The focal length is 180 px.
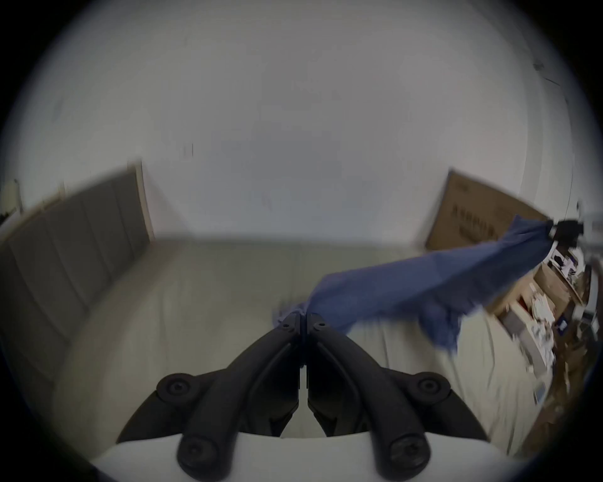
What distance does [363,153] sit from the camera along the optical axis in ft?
2.109

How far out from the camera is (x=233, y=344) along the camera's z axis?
316 millimetres

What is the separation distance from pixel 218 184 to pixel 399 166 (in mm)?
782

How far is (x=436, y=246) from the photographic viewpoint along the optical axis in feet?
2.646

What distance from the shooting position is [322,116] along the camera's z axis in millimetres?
554

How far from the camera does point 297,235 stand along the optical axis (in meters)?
0.794

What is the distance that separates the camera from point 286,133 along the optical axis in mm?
576

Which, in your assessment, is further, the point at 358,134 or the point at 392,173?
the point at 392,173

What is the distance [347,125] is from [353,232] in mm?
490

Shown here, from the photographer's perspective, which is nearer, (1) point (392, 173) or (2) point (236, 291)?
(2) point (236, 291)

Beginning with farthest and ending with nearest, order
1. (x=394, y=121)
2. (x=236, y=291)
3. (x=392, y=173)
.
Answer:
(x=392, y=173), (x=394, y=121), (x=236, y=291)

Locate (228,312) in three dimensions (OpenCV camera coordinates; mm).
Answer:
(-174, 169, 382)

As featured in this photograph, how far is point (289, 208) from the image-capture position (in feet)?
2.426

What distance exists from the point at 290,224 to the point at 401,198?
0.556 m

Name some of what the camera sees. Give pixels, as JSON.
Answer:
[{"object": "grey panel", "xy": [64, 245]}]

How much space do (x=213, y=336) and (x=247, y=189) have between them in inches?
21.45

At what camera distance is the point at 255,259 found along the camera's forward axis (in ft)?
1.892

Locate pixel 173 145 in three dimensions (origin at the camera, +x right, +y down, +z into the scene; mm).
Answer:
(-510, -382, 521)
